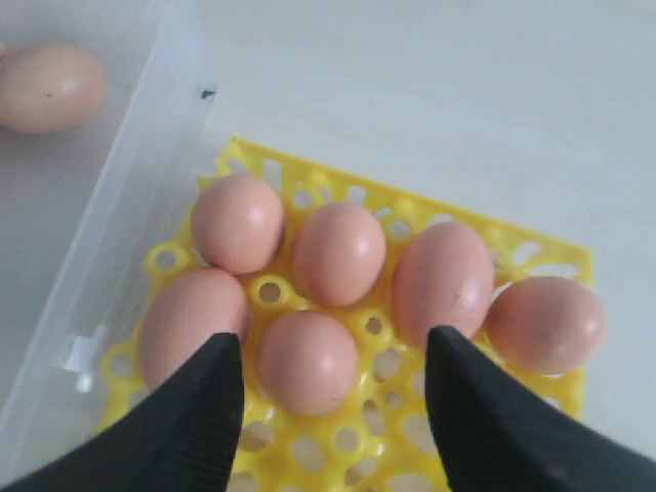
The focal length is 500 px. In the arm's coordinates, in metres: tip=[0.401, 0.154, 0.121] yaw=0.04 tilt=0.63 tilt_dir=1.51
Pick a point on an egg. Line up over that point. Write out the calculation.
Egg: pixel (305, 361)
Spot straight below the gripper: (312, 368)
Error right in the image ≈ -0.003 m
Error up in the image ≈ 0.003 m
Image right, in the arm's axes = (cos(yaw), sin(yaw)) = (cos(0.04), sin(0.04)) = (0.999, 0.040)
Image up, in the arm's axes = (-sin(yaw), cos(yaw)) = (-0.040, 0.999)
Move = error right × image right + error up × image up = -0.003 × (0.999, 0.040) + 0.003 × (-0.040, 0.999) = (-0.003, 0.003) m
Target = tip + move = (0.401, 0.154) + (-0.003, 0.003) = (0.398, 0.157) m
Distance to move = √((-0.003)² + 0.003²) = 0.004 m
Lined up to begin with (within 0.02 m)? 0.004 < 0.02, so yes
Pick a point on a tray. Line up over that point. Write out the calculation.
Tray: pixel (242, 156)
Spot straight below the gripper: (312, 368)
Error right in the image ≈ -0.035 m
Error up in the image ≈ 0.106 m
Image right, in the arm's axes = (cos(yaw), sin(yaw)) = (cos(0.04), sin(0.04)) = (0.999, 0.040)
Image up, in the arm's axes = (-sin(yaw), cos(yaw)) = (-0.040, 0.999)
Move = error right × image right + error up × image up = -0.035 × (0.999, 0.040) + 0.106 × (-0.040, 0.999) = (-0.039, 0.104) m
Target = tip + move = (0.401, 0.154) + (-0.039, 0.104) = (0.362, 0.258) m
Distance to move = √((-0.039)² + 0.104²) = 0.111 m
Lined up to begin with (within 0.02 m)? 0.111 ≥ 0.02, so no
